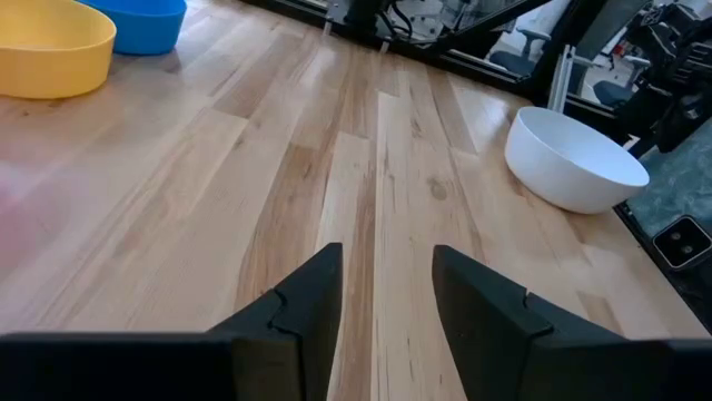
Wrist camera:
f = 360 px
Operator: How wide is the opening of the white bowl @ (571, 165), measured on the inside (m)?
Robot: 0.15 m
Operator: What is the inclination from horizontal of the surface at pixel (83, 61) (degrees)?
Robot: 79°
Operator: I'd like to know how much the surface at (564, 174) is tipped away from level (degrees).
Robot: 76°
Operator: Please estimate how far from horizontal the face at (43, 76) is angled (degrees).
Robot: 79°
